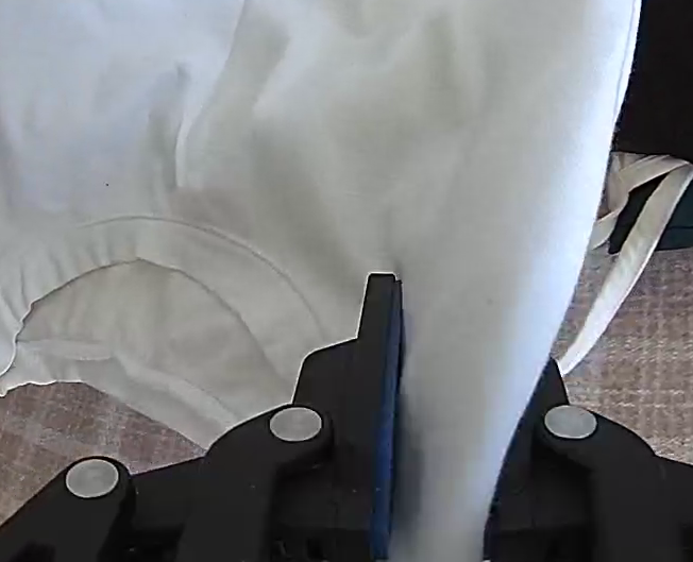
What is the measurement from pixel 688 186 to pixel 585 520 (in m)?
0.157

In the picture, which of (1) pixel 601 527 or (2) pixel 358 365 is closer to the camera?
(1) pixel 601 527

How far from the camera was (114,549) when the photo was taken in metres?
0.068

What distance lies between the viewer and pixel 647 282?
21.2cm

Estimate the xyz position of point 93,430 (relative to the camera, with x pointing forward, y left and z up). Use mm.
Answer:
(249, 103, -65)

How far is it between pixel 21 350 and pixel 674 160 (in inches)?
9.15

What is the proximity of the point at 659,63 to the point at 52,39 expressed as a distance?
20.4 cm

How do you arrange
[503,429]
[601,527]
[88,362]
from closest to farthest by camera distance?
[601,527]
[503,429]
[88,362]

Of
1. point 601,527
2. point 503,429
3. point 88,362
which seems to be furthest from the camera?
point 88,362

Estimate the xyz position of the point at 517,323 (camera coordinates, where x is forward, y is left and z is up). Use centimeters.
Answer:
(9.9, -2.6, -0.7)

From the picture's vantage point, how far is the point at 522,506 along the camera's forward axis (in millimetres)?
76

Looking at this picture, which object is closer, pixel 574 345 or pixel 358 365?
pixel 358 365

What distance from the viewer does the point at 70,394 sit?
259mm

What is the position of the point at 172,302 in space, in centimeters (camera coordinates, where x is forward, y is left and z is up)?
(17.7, 4.8, -0.7)

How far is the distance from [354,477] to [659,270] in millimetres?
175

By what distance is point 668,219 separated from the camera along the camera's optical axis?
0.193m

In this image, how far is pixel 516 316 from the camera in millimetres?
100

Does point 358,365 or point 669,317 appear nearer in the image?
point 358,365

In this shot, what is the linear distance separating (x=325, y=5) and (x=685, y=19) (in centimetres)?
12.9

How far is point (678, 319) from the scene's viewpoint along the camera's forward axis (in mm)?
202

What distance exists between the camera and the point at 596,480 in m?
0.071

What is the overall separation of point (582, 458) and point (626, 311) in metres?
0.151

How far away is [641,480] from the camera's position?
69mm
